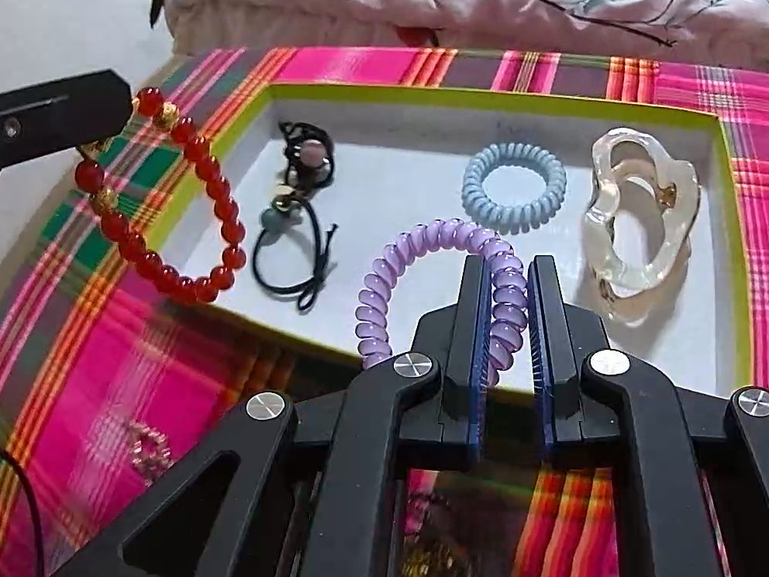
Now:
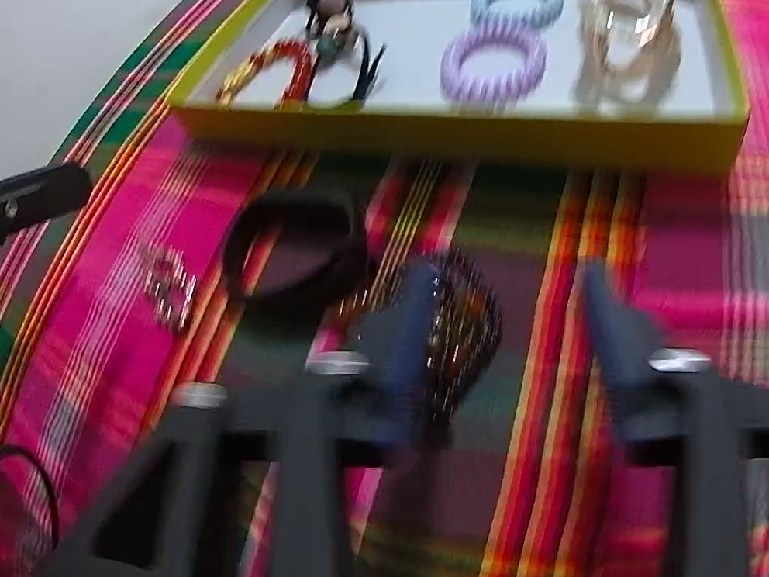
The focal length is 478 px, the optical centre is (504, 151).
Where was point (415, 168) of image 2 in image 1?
hidden
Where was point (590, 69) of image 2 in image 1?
[589, 287]
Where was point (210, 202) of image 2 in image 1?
[189, 378]
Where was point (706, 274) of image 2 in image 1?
hidden
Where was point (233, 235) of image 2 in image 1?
hidden
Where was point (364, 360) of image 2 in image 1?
on the gripper
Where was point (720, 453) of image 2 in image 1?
on the gripper
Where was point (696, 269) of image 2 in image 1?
hidden
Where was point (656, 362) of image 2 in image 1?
on the gripper
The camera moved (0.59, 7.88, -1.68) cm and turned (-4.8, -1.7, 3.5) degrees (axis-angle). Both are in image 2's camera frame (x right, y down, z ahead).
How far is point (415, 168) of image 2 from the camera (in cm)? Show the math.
Same point in image 1: hidden, so can't triangulate
Depth by eye ≈ 20.1 cm
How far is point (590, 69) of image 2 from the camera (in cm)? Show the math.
Same point in image 1: (589, 287)
Lens distortion: small
With the camera's turn undone = (589, 287) rotated by (4.8, 1.7, -3.5) degrees = (609, 240)
Shift in y = 240 - 69 = 171 px
Pixels from centre = 240 - 151 = 89 px
Depth = (focal length × move down - pixels from centre × move ahead) / shift = (478 × 7.88 - 89 × (-1.68)) / 171 = (3766.64 - (-149.52)) / 171 = 3916.16 / 171 = 22.9 cm
